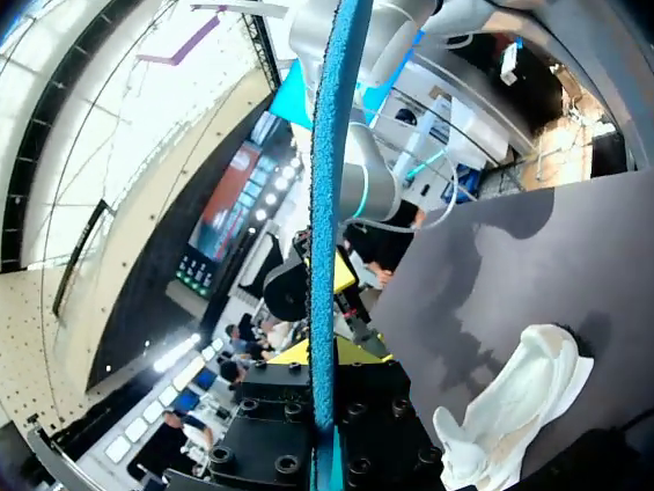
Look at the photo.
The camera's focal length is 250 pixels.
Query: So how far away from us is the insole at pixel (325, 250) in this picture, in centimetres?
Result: 6.4 centimetres
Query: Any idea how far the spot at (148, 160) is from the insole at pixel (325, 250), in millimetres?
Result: 6143 millimetres
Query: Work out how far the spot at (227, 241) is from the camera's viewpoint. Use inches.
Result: 232.5 inches
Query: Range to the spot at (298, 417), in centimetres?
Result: 6.1 centimetres
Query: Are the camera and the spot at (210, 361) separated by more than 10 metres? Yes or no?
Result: no
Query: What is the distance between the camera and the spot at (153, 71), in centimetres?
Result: 264.7 centimetres
